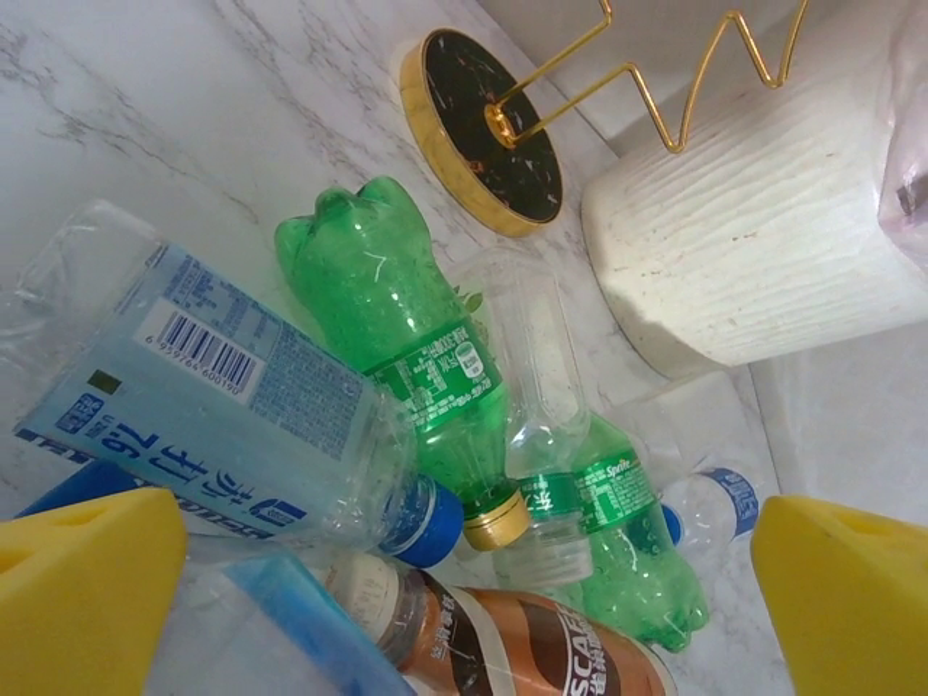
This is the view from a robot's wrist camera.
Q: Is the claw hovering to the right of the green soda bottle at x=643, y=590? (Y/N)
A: N
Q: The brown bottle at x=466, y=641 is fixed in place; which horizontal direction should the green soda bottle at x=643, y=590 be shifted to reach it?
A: left
